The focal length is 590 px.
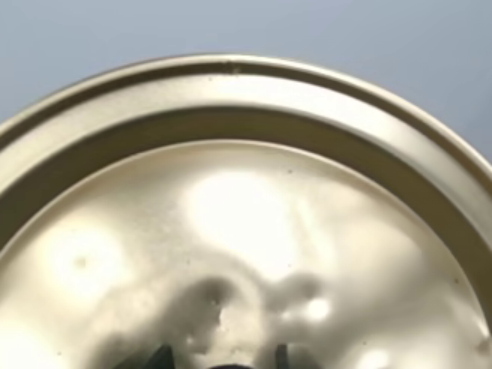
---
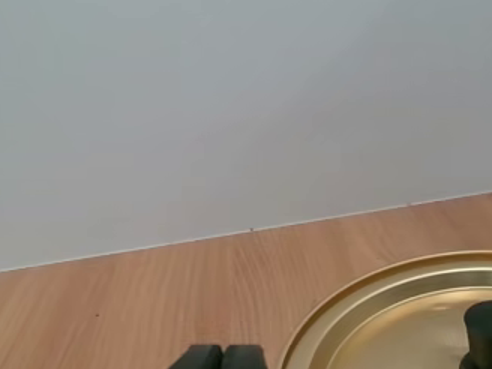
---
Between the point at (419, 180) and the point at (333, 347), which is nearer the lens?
the point at (333, 347)
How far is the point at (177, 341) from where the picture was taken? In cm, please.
about 38.0cm
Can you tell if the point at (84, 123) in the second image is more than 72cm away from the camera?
no
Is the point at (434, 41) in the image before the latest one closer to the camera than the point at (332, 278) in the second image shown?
no
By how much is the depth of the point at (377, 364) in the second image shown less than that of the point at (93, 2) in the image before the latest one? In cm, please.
16.4cm
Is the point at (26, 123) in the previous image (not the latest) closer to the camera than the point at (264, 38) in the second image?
yes
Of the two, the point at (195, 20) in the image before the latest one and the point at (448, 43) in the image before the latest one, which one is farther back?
the point at (448, 43) in the image before the latest one
